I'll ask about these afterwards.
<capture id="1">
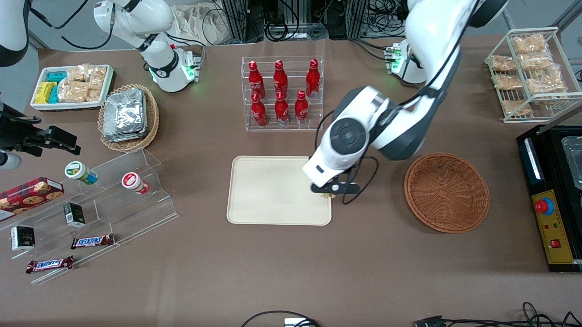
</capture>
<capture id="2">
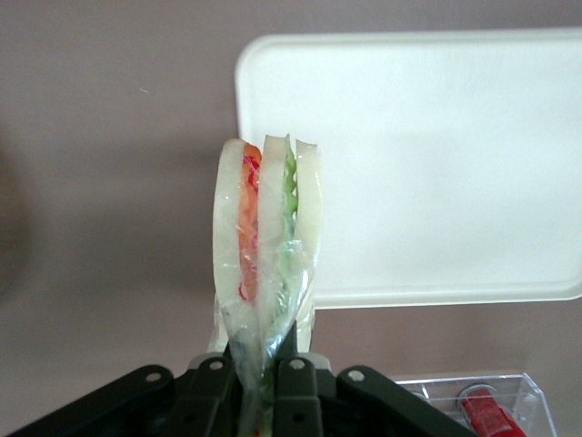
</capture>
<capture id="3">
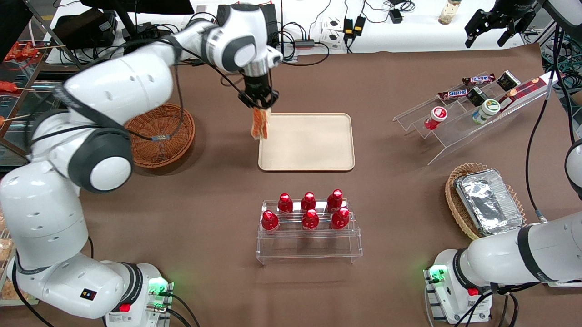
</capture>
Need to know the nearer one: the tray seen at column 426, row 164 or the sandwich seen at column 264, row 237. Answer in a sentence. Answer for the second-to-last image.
The sandwich is nearer.
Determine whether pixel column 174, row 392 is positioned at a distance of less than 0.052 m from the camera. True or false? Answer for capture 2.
False.
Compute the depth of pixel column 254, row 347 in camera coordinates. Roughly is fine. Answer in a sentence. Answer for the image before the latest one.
It's about 0.13 m away.
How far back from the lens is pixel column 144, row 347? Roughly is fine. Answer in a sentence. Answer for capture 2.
Pixel column 144, row 347 sits about 0.42 m away.
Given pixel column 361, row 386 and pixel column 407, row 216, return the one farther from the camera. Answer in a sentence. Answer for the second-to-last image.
Pixel column 407, row 216 sits farther back.
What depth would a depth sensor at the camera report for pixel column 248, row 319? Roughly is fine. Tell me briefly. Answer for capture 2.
Depth: 0.13 m.
